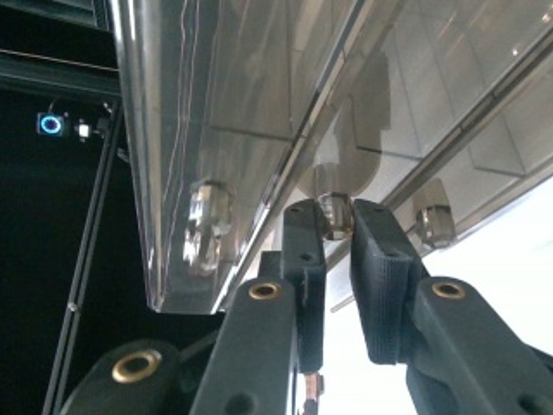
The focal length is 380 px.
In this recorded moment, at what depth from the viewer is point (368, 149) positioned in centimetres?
7.1

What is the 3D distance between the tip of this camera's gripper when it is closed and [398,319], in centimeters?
4.0

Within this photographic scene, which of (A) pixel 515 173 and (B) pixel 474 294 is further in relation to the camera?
(A) pixel 515 173

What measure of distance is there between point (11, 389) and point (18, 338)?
0.15 meters

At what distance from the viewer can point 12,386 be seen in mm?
1229

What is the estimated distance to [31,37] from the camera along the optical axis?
6.226 feet

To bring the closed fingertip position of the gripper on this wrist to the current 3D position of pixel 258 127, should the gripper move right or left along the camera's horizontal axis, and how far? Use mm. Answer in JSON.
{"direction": "left", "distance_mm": 20}

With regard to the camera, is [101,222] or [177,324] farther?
[101,222]

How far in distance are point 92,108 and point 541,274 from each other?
2046 mm

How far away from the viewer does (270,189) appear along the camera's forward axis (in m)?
0.08

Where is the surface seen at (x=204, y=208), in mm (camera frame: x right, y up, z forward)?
(-14, 0, 76)

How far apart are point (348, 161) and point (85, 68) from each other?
2.11m

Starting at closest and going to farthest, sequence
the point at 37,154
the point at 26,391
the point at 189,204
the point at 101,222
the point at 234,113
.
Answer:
the point at 234,113 → the point at 189,204 → the point at 26,391 → the point at 101,222 → the point at 37,154

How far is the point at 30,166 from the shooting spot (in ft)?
5.29

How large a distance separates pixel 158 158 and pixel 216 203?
14 mm

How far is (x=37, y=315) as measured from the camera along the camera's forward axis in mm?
1326

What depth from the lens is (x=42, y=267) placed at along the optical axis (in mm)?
1409

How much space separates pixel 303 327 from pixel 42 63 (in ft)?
7.24

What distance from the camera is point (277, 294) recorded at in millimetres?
70

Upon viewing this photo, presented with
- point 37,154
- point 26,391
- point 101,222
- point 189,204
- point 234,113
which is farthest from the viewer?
point 37,154

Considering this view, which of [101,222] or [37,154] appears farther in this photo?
[37,154]

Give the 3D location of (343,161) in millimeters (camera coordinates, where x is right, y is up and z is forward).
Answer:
(13, 9, 74)

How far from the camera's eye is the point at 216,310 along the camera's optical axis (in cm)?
19.6

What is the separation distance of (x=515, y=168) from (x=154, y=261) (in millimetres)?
109

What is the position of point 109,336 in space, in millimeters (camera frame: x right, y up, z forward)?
(-561, -436, 1306)

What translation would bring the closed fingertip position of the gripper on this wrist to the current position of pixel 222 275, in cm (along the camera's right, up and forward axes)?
(-3.8, -2.1, 4.0)

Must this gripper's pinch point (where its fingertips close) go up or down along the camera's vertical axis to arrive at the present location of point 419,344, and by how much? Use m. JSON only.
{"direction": "down", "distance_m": 0.020}
